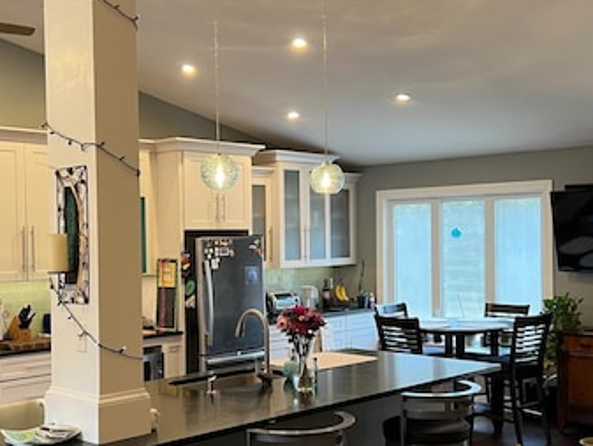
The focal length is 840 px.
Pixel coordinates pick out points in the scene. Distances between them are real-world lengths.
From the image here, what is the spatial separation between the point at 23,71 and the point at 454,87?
3.30 metres

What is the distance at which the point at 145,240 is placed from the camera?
23.2ft

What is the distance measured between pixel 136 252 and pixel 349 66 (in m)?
3.34

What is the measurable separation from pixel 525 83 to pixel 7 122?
384 cm

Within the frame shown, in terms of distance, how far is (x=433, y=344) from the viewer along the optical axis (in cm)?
745

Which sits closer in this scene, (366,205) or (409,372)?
(409,372)

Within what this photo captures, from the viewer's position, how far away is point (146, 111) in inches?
293

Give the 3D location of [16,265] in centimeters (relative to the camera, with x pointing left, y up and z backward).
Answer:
(203, -31, -602)

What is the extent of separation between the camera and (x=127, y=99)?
10.5 feet

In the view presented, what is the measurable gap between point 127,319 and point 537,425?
198 inches

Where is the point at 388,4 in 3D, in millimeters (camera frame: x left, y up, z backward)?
(-537, 1283, -5039)

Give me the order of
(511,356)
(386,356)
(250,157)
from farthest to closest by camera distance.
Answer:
(250,157), (511,356), (386,356)

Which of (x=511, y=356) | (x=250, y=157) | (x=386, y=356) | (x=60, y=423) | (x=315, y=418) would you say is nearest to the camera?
(x=60, y=423)

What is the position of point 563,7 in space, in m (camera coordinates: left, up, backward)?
(-1.49, 1.19, -4.79)

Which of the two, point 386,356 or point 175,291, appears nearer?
point 386,356

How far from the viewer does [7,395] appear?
5.63 m

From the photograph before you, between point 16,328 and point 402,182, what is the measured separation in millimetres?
4146

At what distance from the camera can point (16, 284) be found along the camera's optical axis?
6.34 metres

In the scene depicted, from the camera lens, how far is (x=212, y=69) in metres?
6.67

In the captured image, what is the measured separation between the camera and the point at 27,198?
608 centimetres

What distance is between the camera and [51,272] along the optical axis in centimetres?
319

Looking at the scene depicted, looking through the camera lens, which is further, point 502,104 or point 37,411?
point 502,104

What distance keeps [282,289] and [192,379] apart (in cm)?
410
